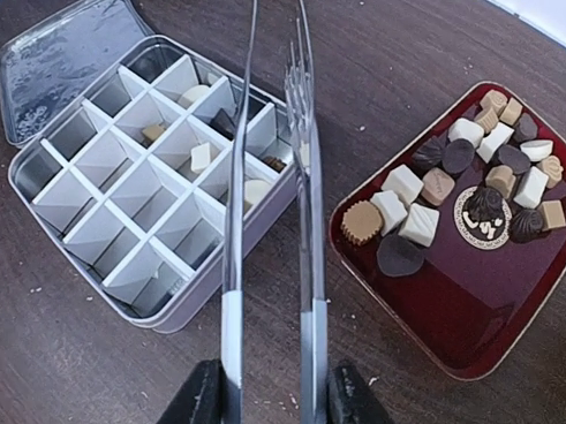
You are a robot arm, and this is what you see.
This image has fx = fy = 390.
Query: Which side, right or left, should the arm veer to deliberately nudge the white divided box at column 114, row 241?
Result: left
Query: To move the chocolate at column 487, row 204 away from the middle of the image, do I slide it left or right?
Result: right
